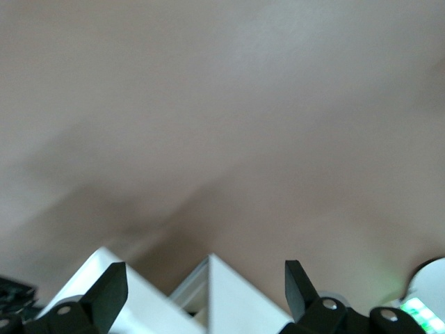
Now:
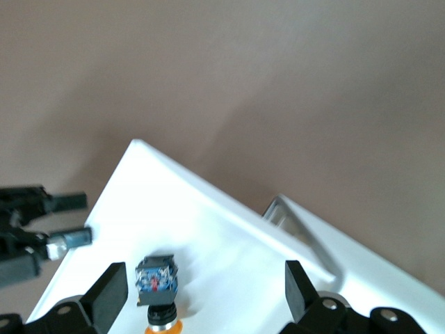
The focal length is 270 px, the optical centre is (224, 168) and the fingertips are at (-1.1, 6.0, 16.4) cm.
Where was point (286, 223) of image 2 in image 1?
[198, 295]
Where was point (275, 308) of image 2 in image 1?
out of view
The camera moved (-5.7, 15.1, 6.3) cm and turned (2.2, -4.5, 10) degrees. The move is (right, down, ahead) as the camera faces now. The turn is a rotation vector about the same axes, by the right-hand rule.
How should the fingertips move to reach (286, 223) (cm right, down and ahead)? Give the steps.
In image 1: (198, 295)
Lens distortion: small
Corrected for the turn = (198, 295) rotated by (-2.2, 4.5, -10) degrees = (243, 308)
Disparity in y = 308 − 223 = 85 px
Pixels from centre = 308 − 168 = 140 px
Depth = (focal length × move down − pixels from centre × move ahead) / disparity = (270 × 15.1 − 140 × 6.3) / 85 = (4077 − 882) / 85 = 3195 / 85 = 37.6 cm
Right of the camera = (x − centre x) × depth / focal length = (286 − 224) × 37.6 / 270 = 8.6 cm
Down from the camera = (y − centre y) × depth / focal length = (223 − 168) × 37.6 / 270 = 7.7 cm
Offset = (right, down, depth) − fingertips = (8.6, 7.7, 37.6) − (-1.1, 6.0, 16.4) = (9.7, 1.7, 21.2) cm
Between the fingers? no
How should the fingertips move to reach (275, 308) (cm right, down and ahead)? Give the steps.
In image 1: out of view, so can't triangulate
Estimated depth ≈ 29.1 cm
Right of the camera ≈ 5.6 cm
Down from the camera ≈ 15.3 cm
Offset = (right, down, depth) − fingertips = (5.6, 15.3, 29.1) − (-1.1, 6.0, 16.4) = (6.7, 9.3, 12.7) cm
Between the fingers? no
